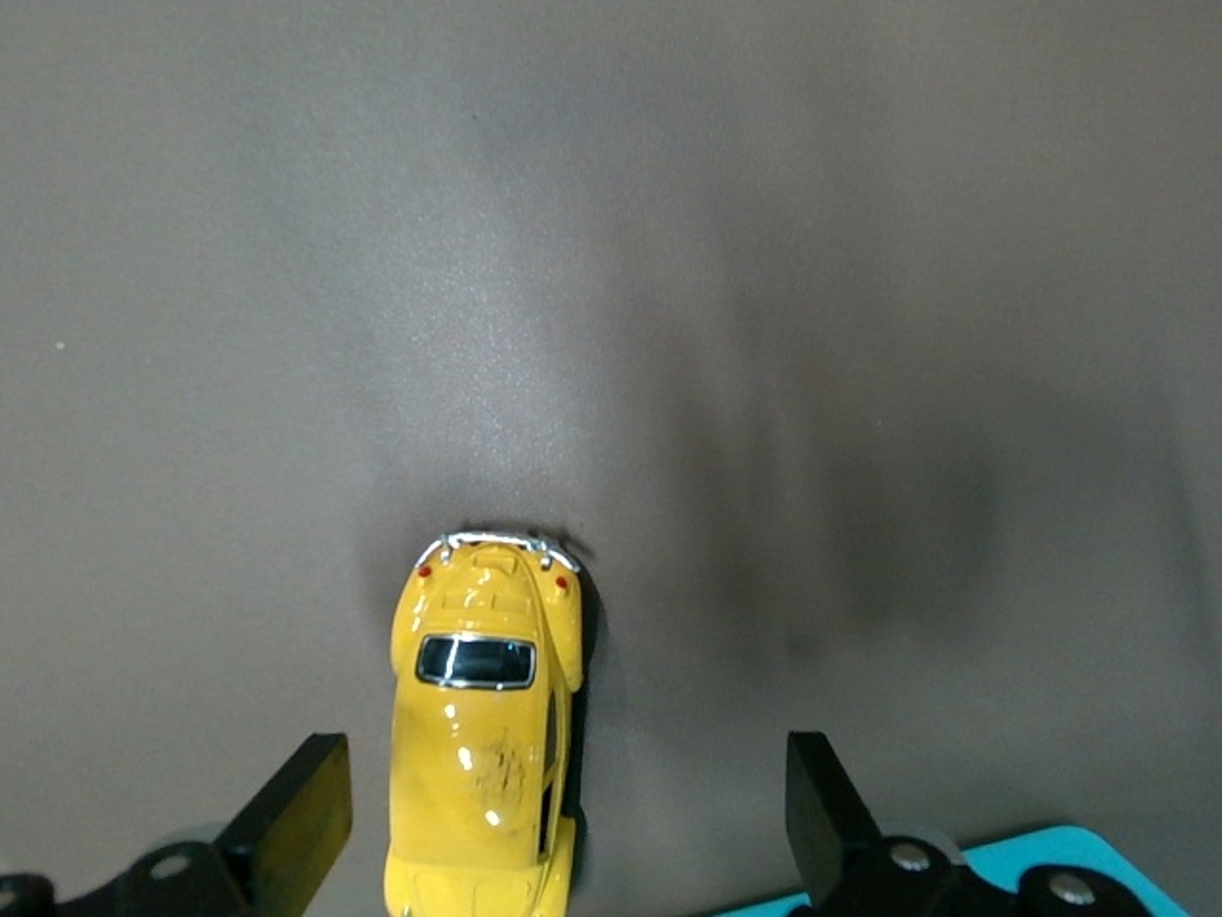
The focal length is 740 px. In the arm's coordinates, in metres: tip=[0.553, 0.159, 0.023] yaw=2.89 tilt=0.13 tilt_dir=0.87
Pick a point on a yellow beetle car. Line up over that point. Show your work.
Yellow beetle car: at (485, 635)
Where the gripper would land: (573, 732)
Gap right in the image: about -0.017 m
Gap up in the image: about 0.027 m
Image right, in the arm's axes = (cos(yaw), sin(yaw)) = (cos(2.89), sin(2.89)) = (-0.969, 0.249)
Image up, in the arm's axes = (-sin(yaw), cos(yaw)) = (-0.249, -0.969)
Move = gap right * image right + gap up * image up = -0.017 * (-0.969, 0.249) + 0.027 * (-0.249, -0.969) = (0.010, -0.030) m
New position = tip + move = (0.553, 0.159) + (0.010, -0.030) = (0.563, 0.129) m
Length of the move = sqrt(0.010^2 + (-0.030)^2) = 0.032 m
Lined up before the move (within 0.02 m)? 0.032 >= 0.02, so no
